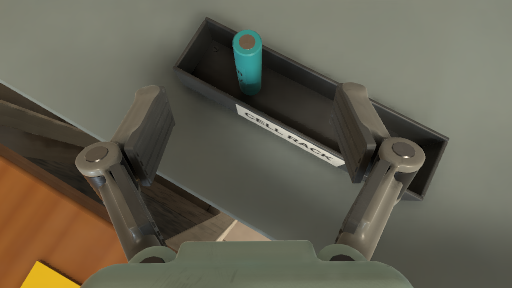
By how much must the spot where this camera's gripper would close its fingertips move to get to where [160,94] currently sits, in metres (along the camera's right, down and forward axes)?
(-0.043, -0.006, -0.009)

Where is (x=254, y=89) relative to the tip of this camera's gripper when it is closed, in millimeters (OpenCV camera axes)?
(1, -25, 74)

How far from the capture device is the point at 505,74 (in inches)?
8.86

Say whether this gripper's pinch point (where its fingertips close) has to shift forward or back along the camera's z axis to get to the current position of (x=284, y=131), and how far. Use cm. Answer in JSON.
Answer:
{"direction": "forward", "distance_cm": 5.9}

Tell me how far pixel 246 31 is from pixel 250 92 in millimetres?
60

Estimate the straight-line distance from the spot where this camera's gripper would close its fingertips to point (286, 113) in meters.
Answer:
0.087

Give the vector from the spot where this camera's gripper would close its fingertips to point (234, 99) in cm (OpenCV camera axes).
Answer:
(-1.3, -1.5, 5.6)

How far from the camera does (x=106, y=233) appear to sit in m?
0.204

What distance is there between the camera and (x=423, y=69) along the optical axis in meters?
0.227

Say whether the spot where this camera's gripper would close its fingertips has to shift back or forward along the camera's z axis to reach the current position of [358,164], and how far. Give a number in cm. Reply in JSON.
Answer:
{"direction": "back", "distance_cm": 2.8}

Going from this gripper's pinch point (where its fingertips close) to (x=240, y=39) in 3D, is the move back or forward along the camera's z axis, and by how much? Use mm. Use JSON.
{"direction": "forward", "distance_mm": 23}

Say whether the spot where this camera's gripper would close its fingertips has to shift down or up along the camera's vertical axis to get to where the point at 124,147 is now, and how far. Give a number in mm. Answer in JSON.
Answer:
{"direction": "down", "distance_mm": 19}

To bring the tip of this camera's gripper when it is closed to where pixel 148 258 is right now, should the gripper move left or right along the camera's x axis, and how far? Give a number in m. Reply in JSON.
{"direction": "left", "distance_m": 0.025}

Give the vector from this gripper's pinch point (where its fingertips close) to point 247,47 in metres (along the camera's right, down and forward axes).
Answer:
(-0.003, -0.040, 0.022)

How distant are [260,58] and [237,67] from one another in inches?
0.71

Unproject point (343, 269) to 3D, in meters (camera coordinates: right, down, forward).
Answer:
(0.018, 0.026, 0.054)

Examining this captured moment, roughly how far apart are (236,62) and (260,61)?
0.016 meters

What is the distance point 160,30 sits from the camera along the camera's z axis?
0.775 feet

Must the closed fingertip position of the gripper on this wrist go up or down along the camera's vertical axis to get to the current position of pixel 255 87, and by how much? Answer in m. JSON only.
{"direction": "up", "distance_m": 0.026}

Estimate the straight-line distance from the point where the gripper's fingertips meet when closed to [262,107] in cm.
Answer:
8.5
